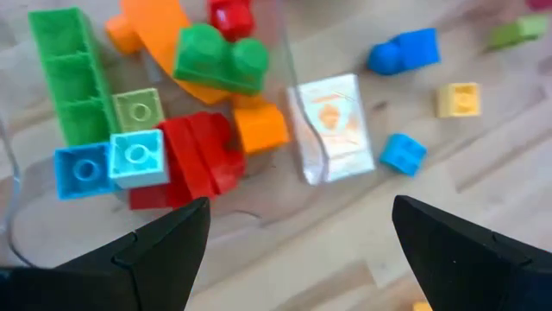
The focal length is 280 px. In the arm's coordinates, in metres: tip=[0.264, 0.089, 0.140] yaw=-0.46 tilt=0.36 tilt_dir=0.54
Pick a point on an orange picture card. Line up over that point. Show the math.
Orange picture card: pixel (332, 130)
Spot straight below the gripper: (257, 171)
Offset right in the picture ≈ 0.066 m
Offset up in the picture ≈ 0.037 m
Picture right, in the arm's axes = (cos(yaw), sin(yaw)) = (cos(-0.46), sin(-0.46)) = (0.896, -0.444)
Picture up, in the arm's axes = (-sin(yaw), cos(yaw)) = (0.444, 0.896)
Move = offset right * picture right + offset up * picture up = 0.066 * (0.896, -0.444) + 0.037 * (0.444, 0.896) = (0.076, 0.004) m
Goal = tip + move = (0.264, 0.089) + (0.076, 0.004) = (0.340, 0.093) m
Length of the move = sqrt(0.076^2 + 0.004^2) = 0.076 m
Lined up before the move (within 0.02 m)? 0.076 >= 0.02, so no
